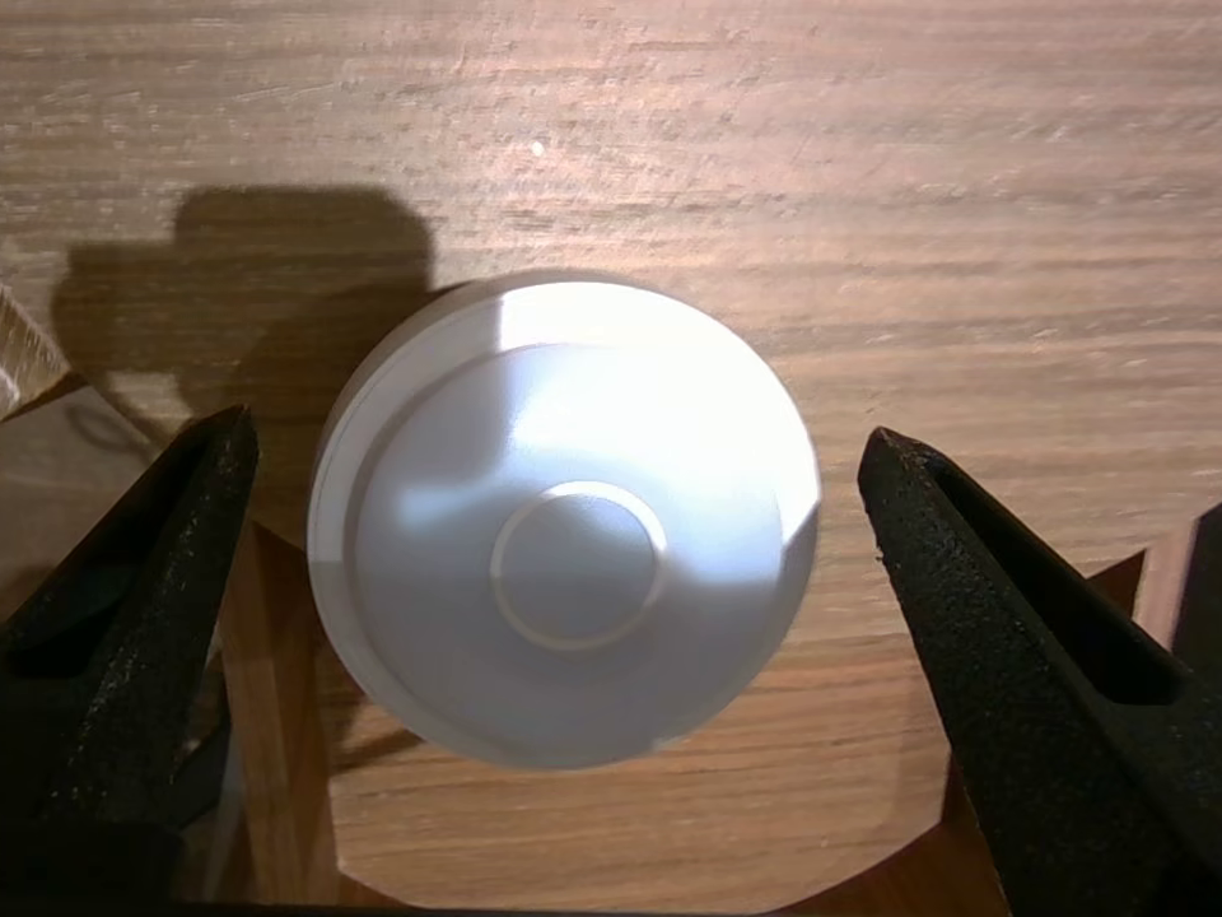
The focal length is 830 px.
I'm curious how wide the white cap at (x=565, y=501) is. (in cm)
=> 7.5
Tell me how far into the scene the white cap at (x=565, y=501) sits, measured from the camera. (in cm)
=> 11.7
